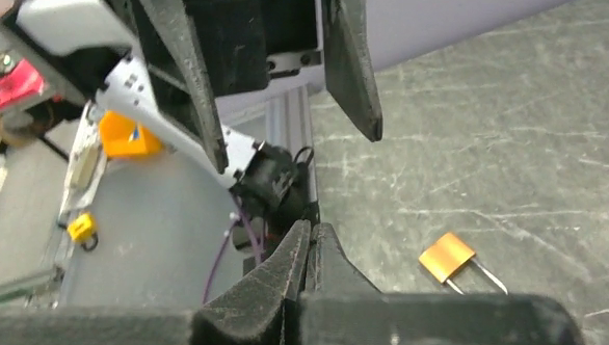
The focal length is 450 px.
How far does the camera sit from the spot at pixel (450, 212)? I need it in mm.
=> ~602 mm
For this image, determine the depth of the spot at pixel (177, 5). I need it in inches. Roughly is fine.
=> ~7 in
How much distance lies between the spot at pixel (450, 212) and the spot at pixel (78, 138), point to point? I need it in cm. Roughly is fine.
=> ~90 cm
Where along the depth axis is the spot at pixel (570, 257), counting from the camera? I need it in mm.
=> ~504 mm
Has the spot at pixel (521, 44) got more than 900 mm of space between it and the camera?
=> No
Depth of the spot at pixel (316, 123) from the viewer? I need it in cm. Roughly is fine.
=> ~82 cm
